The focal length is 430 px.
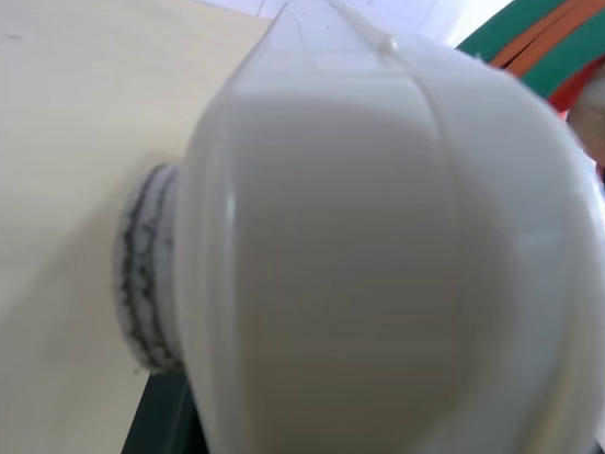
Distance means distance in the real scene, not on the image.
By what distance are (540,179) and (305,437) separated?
0.05 metres

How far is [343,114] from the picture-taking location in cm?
7.0

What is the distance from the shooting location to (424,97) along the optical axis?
2.87 inches

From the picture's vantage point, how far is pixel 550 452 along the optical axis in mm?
64

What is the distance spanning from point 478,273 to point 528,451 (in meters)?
0.03

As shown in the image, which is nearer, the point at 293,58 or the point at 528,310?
the point at 528,310

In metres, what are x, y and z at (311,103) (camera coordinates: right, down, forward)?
(0.002, -0.020, 0.071)

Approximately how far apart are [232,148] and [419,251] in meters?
0.03

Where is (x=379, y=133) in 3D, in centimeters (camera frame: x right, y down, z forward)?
(1.2, -1.5, 6.8)

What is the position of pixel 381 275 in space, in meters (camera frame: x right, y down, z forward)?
(0.011, 0.007, 0.062)

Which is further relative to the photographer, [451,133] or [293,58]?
[293,58]

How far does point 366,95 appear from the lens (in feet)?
0.24

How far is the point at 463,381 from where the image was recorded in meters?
0.06

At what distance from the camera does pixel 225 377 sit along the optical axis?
0.06 metres

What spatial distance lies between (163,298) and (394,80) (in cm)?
5.6

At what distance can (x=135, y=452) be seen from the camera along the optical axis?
63 mm

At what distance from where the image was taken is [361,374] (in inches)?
2.41

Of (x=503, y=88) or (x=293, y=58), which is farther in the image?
(x=293, y=58)

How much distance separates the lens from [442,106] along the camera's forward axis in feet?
0.23
